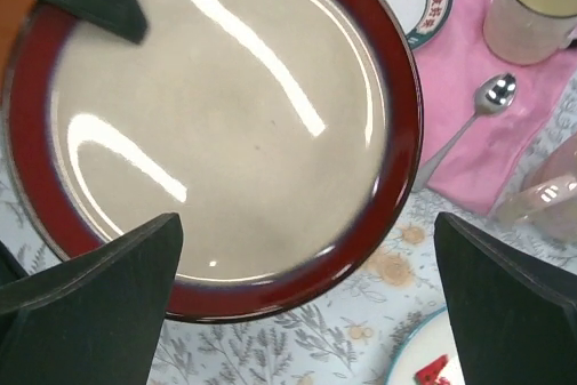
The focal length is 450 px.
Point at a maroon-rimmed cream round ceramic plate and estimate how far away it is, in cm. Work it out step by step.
Location: (261, 120)
Edges: (37, 10), (395, 217)
Size in the image = √((395 - 37)² + (217 - 10)²) = 414 px
Real size ≈ 19.8 cm
Depth = focal length · real size / size in the image = 450 · 19.8 / 414 = 21.5 cm
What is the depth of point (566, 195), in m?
0.341
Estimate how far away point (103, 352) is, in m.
0.094
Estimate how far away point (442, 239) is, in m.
0.140
